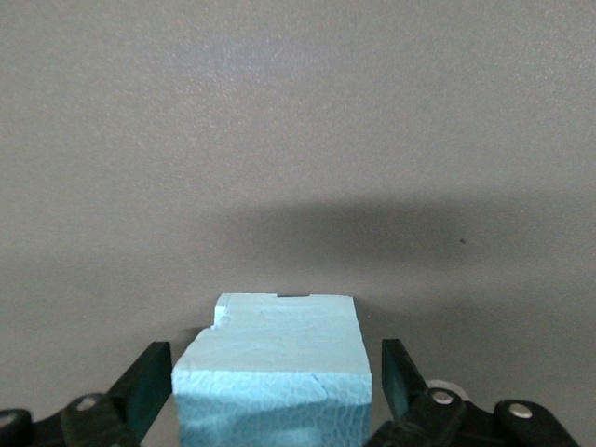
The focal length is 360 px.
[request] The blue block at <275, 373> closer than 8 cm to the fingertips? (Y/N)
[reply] Y
